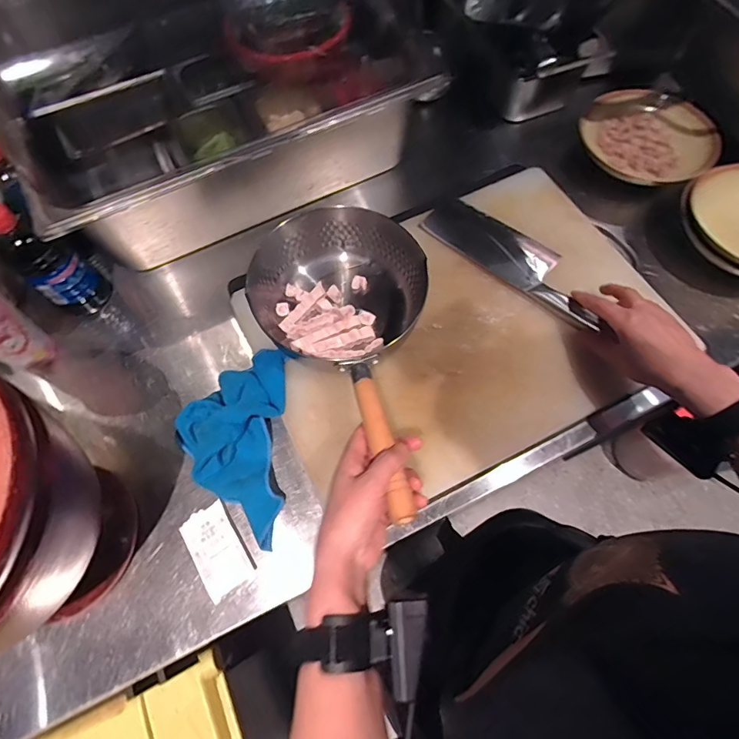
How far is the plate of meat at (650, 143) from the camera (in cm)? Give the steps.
Opposite edges: (580, 118), (718, 160)
Physical size ≈ 21.3 cm
Apparent size = √((718 − 580)² + (160 − 118)²) = 144 px
Focal length ≈ 430 px
Distance from the camera = focal length × physical size ÷ apparent size = 430 × 21.3 ÷ 144 = 63.6 cm
